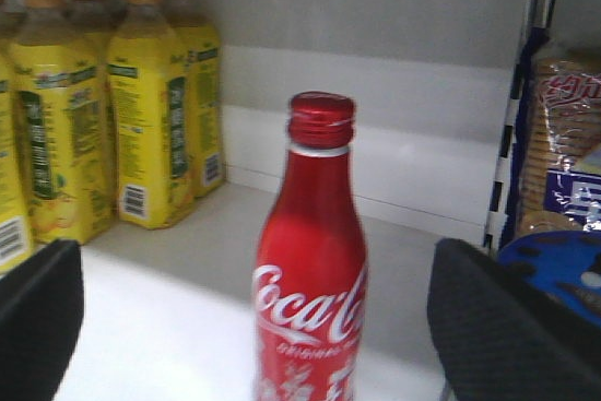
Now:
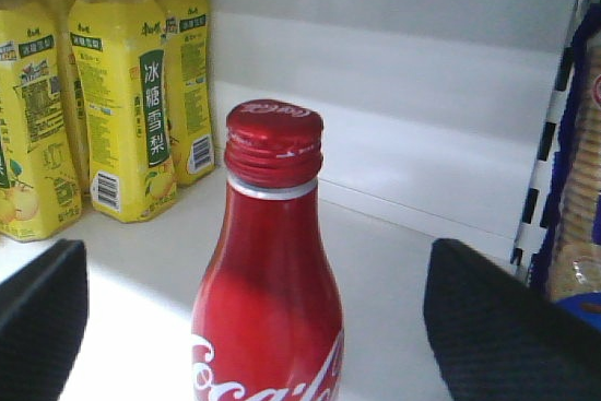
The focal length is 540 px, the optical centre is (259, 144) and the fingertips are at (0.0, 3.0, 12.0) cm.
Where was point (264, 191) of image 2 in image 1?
[317, 151]
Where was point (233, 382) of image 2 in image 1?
[295, 294]
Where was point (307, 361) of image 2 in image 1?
[347, 276]
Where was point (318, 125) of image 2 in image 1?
[351, 105]
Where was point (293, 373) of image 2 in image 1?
[338, 284]
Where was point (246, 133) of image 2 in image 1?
[305, 111]
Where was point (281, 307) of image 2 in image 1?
[329, 236]
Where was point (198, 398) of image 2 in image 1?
[262, 318]
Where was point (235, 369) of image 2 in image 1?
[297, 283]
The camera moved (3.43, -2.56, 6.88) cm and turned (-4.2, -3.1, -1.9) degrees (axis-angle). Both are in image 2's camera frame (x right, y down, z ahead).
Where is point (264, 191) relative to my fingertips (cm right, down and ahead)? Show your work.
In image 1: (317, 151)
Lens distortion: small
Without the rotation = (317, 151) rotated by (4.2, 3.1, 1.9) degrees = (347, 114)
Disparity in x = 347 - 264 = 83 px
Pixels from centre = 347 - 259 = 88 px
Depth = (focal length * move right - pixels from centre * move ahead) / disparity = (540 * 3.43 - 88 * 6.88) / 83 = (1852.2 - 605.44) / 83 = 1246.76 / 83 = 15.0 cm
Right of the camera = (x - centre x) * depth / focal length = (264 - 259) * 15.0 / 540 = 0.1 cm
Down from the camera = (y - centre y) * depth / focal length = (191 - 144) * 15.0 / 540 = 1.3 cm
From the fingertips = (right, down, depth) - fingertips = (0.1, 1.3, 15.0) - (0.0, 3.0, 12.0) = (0.1, -1.7, 3.0) cm
If I closed now, would that point be between the fingertips? no
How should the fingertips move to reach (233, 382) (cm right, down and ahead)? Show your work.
In image 1: (295, 294)
Lens distortion: small
Without the rotation = (295, 294) rotated by (4.2, 3.1, 1.9) degrees = (319, 254)
Disparity in y = 254 - 382 = -128 px
Pixels from centre = 254 - 144 = 110 px
Depth = (focal length * move down - pixels from centre * move ahead) / disparity = (540 * (-2.56) - 110 * 6.88) / (-128) = (-1382.4 - 756.8) / (-128) = -2139.2 / (-128) = 16.7 cm
Right of the camera = (x - centre x) * depth / focal length = (233 - 259) * 16.7 / 540 = -0.8 cm
Down from the camera = (y - centre y) * depth / focal length = (382 - 144) * 16.7 / 540 = 7.4 cm
From the fingertips = (right, down, depth) - fingertips = (-0.8, 7.4, 16.7) - (0.0, 3.0, 12.0) = (-0.8, 4.4, 4.7) cm
If I closed now, would that point be between the fingertips? no
